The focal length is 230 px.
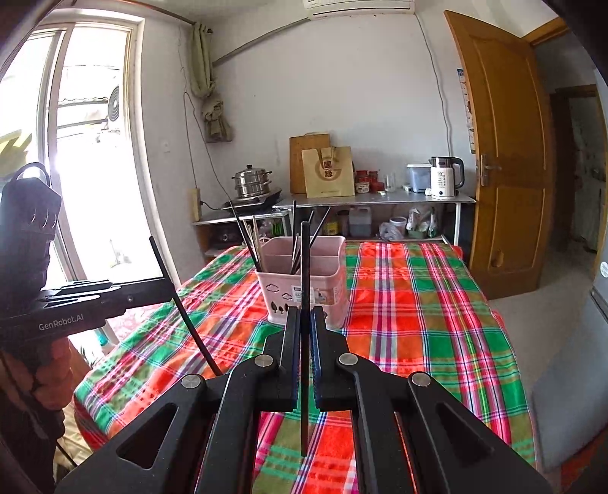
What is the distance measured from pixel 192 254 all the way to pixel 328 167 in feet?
3.688

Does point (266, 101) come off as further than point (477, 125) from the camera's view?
Yes

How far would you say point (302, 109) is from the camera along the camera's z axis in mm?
1506

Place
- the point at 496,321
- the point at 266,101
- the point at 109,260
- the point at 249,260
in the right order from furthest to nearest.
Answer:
the point at 109,260 → the point at 266,101 → the point at 249,260 → the point at 496,321

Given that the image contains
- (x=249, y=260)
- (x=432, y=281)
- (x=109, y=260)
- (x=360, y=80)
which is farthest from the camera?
(x=109, y=260)

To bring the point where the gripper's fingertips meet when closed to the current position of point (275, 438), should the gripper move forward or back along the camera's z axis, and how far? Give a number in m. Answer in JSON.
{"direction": "forward", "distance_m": 0.089}

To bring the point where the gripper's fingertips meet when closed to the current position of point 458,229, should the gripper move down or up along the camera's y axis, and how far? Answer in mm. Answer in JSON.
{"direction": "up", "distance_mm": 184}

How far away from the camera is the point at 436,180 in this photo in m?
1.090

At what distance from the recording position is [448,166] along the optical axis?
1021 mm

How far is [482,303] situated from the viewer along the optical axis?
1.164 ft

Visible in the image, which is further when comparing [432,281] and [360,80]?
[360,80]

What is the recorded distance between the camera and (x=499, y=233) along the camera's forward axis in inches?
42.06

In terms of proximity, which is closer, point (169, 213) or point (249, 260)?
point (249, 260)

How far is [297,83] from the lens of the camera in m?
1.423

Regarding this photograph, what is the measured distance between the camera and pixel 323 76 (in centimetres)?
135.3

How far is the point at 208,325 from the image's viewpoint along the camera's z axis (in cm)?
43.8

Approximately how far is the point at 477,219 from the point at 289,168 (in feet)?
4.511

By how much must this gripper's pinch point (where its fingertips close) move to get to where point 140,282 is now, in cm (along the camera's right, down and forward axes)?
(-12.0, -1.7, 1.3)

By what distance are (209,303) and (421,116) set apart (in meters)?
1.707

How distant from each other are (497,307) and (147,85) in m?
2.792

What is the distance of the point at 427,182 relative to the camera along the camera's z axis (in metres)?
1.279

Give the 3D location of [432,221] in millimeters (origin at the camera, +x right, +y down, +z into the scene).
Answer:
(902, -235, 1429)

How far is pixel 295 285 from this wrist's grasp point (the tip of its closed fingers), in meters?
0.252

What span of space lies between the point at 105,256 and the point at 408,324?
4.282 m

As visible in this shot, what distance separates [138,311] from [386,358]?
2.140m

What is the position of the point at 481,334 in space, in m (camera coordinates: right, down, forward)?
(0.298, 0.132, 0.287)

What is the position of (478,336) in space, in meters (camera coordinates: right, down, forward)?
(0.291, 0.133, 0.288)
